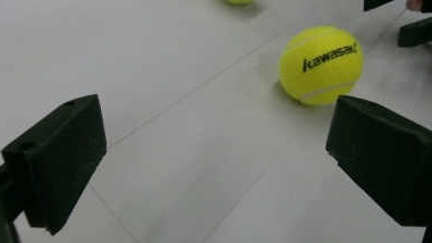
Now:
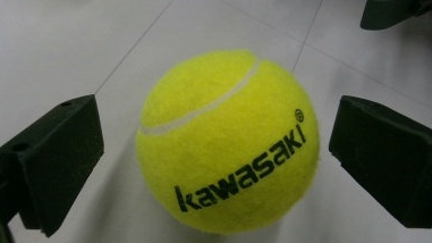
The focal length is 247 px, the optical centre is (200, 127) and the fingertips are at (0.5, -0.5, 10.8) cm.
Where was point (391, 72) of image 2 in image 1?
[422, 82]
